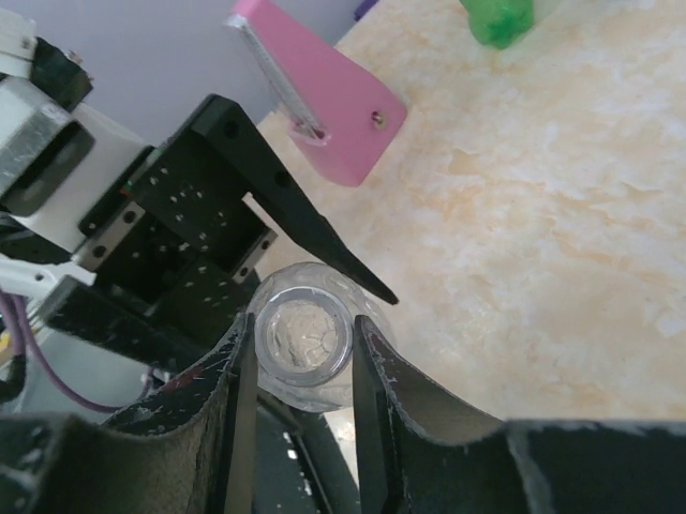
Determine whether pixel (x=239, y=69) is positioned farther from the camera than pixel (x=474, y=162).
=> yes
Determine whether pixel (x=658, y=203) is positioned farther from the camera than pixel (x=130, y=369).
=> no
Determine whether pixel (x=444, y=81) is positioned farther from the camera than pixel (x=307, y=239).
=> yes
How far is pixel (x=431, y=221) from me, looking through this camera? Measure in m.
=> about 0.437 m
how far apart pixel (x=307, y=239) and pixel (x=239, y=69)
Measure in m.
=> about 0.558 m
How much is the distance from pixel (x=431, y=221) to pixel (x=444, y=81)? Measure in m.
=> about 0.174 m
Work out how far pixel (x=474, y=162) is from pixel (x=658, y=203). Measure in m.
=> about 0.153 m
